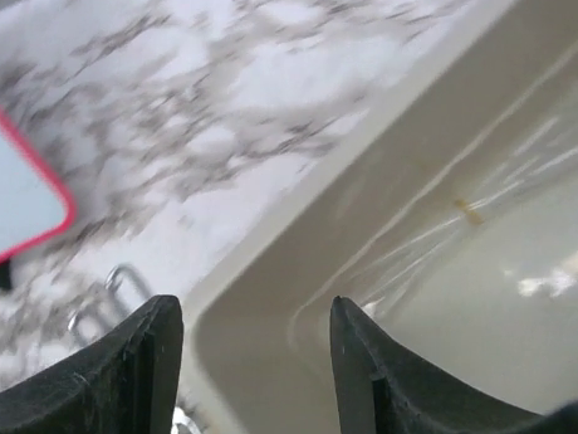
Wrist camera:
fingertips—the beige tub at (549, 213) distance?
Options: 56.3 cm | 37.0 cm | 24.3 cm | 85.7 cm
24.3 cm
